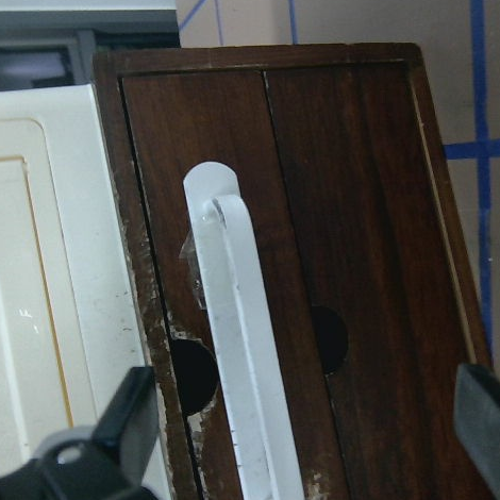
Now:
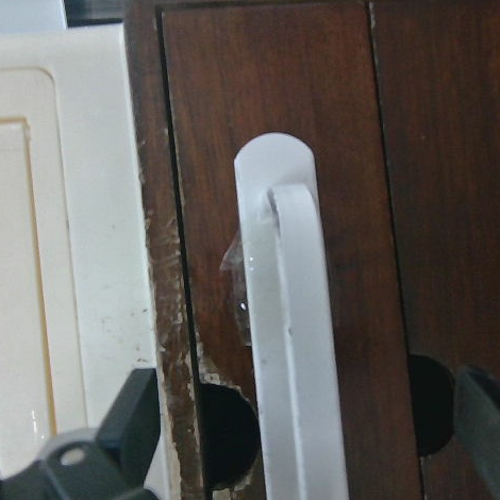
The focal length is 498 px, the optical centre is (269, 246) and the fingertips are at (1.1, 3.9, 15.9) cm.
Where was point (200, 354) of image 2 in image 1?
[170, 319]
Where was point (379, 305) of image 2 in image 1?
[288, 275]
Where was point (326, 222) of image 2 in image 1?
[251, 220]
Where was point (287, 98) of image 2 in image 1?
[215, 137]
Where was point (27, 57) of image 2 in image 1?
[19, 111]
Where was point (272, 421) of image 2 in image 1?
[227, 359]
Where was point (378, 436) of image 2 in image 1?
[297, 364]
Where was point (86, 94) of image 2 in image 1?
[69, 137]
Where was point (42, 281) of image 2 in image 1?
[45, 277]
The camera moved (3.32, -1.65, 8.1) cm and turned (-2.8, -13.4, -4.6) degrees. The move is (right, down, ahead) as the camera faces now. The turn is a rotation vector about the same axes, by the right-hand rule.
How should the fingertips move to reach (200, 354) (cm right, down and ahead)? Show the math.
Same point in image 1: (170, 319)
Lens distortion: small
Corrected for the turn = (170, 319) rotated by (2.8, 13.4, 4.6) degrees = (283, 290)
Shift in x = 283 - 200 = 83 px
Pixels from centre = 283 - 269 = 14 px
Depth = (focal length · move right - pixels from centre · move ahead) / shift = (498 · 3.32 - 14 · 8.1) / 83 = (1653.36 - 113.4) / 83 = 1539.96 / 83 = 18.6 cm
Right of the camera = (x - centre x) · depth / focal length = (200 - 269) · 18.6 / 498 = -2.6 cm
Down from the camera = (y - centre y) · depth / focal length = (354 - 246) · 18.6 / 498 = 4.0 cm
Offset = (right, down, depth) - fingertips = (-2.6, 4.0, 18.6) - (1.1, 3.9, 15.9) = (-3.7, 0.1, 2.7) cm
Between the fingers? no
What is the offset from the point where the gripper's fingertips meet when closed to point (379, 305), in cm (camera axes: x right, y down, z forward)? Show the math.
Same point in image 1: (288, 275)
Lens distortion: small
Corrected for the turn = (288, 275) rotated by (2.8, 13.4, 4.6) degrees = (406, 257)
Shift in y = 257 - 305 = -48 px
Pixels from centre = 257 - 246 = 11 px
Depth = (focal length · move down - pixels from centre · move ahead) / shift = (498 · (-1.65) - 11 · 8.1) / (-48) = (-821.7 - 89.1) / (-48) = -910.8 / (-48) = 19.0 cm
Right of the camera = (x - centre x) · depth / focal length = (379 - 269) · 19.0 / 498 = 4.2 cm
Down from the camera = (y - centre y) · depth / focal length = (305 - 246) · 19.0 / 498 = 2.3 cm
Offset = (right, down, depth) - fingertips = (4.2, 2.3, 19.0) - (1.1, 3.9, 15.9) = (3.1, -1.6, 3.1) cm
Between the fingers? no
